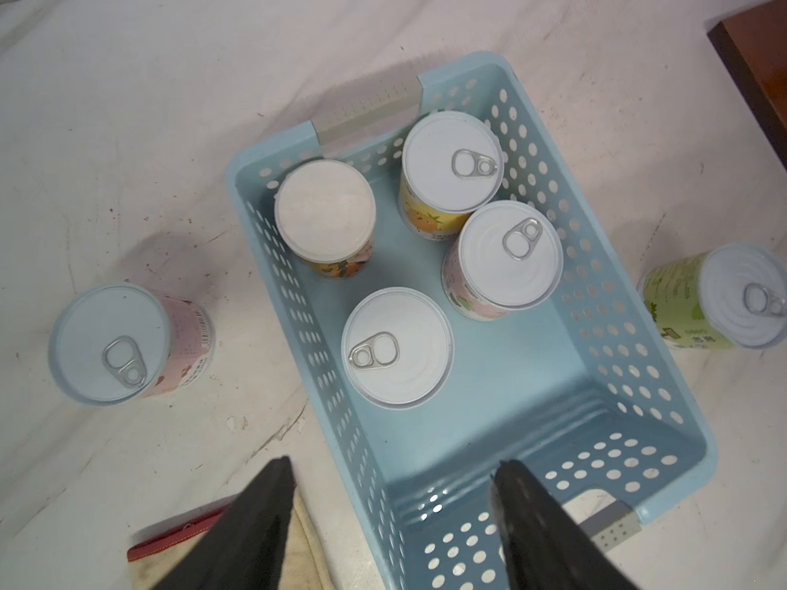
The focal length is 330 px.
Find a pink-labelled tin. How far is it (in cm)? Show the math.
Location: (132, 342)
Edges: (117, 284), (142, 396)
Span in the image = sqrt((142 - 117)**2 + (396 - 284)**2) = 115 px
Real span ~ 7.2 cm
Distance from the camera = focal length * real span / span in the image = 330 * 7.2 / 115 = 20.7 cm
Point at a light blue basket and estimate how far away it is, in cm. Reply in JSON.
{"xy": [565, 392], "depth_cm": 28.3}
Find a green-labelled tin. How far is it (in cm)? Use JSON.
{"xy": [719, 298], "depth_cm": 24.3}
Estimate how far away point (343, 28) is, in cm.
32.6
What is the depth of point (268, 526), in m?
0.077
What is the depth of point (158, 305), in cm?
21.9
